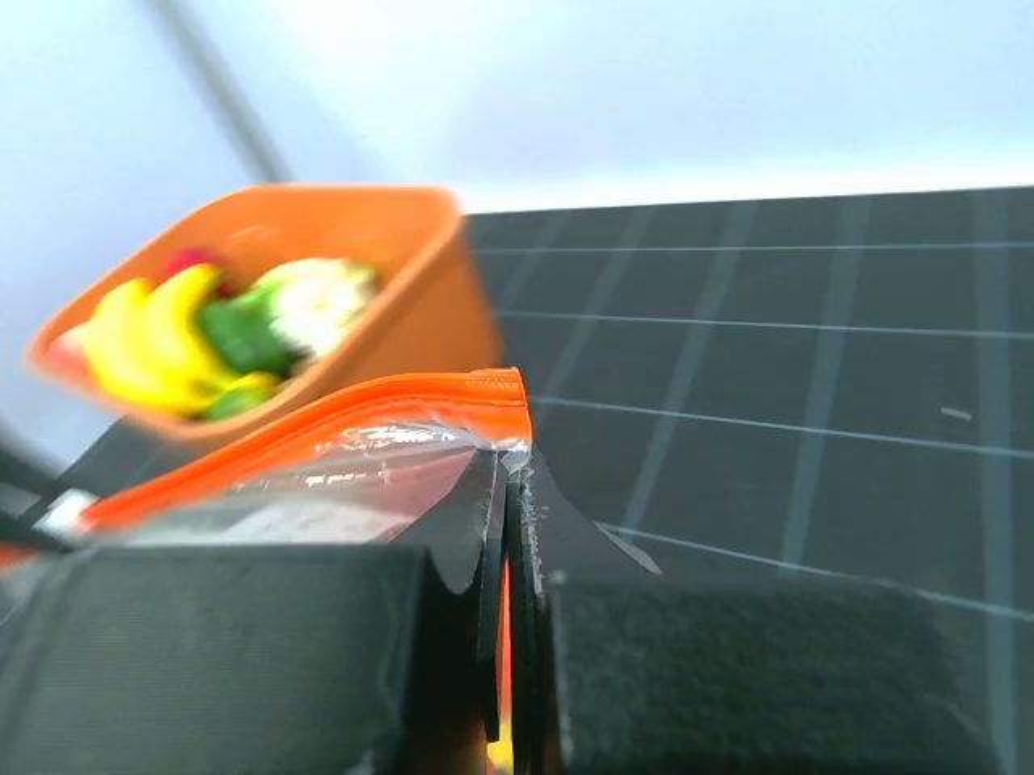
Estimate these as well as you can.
width (the green pepper at pixel (235, 326))	48 millimetres
Distance (the banana at pixel (181, 347), the green pepper at pixel (235, 326))	57 millimetres
camera depth of the banana at pixel (181, 347)	487 millimetres
the green pepper at pixel (235, 326) distance from lens	536 millimetres
